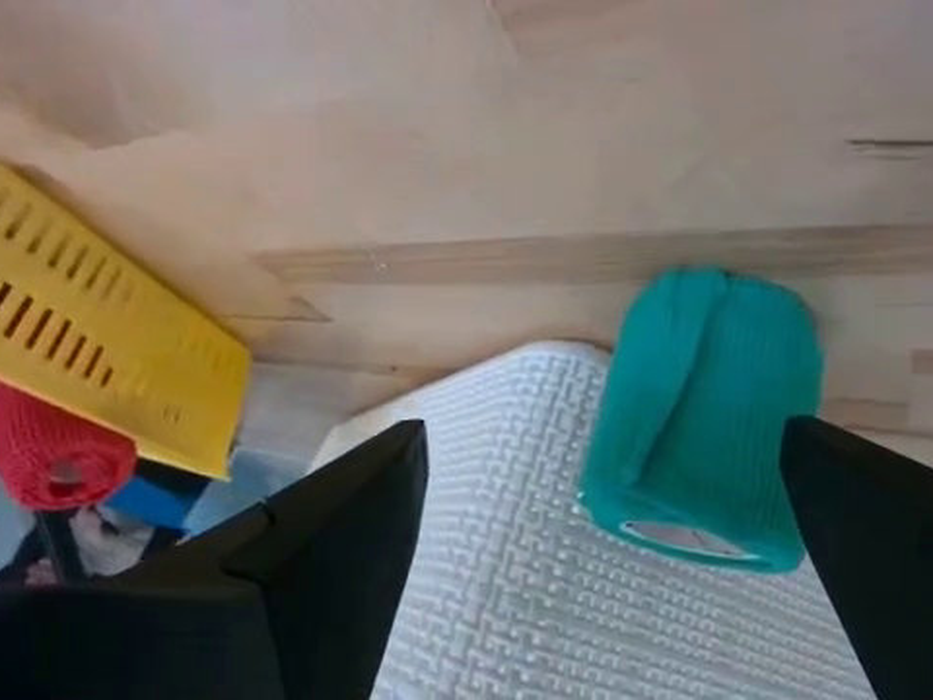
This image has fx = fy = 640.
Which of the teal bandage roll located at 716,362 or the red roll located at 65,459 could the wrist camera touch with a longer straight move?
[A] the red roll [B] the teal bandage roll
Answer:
A
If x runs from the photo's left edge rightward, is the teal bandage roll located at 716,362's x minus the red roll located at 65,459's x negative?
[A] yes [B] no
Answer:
B
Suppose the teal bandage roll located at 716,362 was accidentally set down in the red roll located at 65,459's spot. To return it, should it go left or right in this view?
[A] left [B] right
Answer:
B
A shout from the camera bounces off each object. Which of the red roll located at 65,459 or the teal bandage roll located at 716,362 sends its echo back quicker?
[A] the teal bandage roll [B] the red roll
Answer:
A
